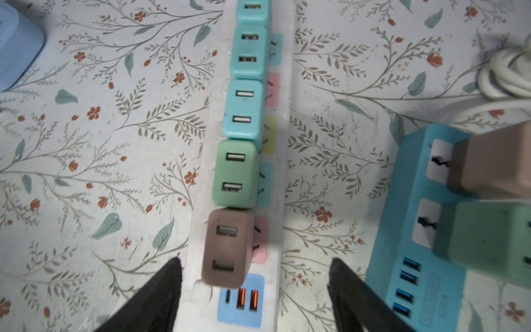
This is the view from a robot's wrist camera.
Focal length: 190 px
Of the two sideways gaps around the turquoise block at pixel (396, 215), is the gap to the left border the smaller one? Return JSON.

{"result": "no"}

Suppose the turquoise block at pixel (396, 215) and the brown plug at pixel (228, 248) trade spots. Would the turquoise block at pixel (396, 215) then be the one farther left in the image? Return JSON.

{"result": "yes"}

